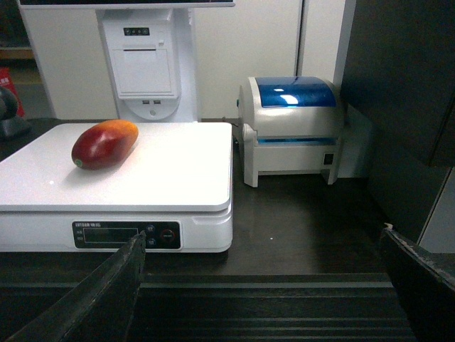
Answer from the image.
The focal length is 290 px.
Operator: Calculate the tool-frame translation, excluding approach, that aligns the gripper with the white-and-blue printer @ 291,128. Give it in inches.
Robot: 3.3 inches to the right, 3.9 inches down
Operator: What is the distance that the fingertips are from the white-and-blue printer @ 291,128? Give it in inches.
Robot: 15.8 inches
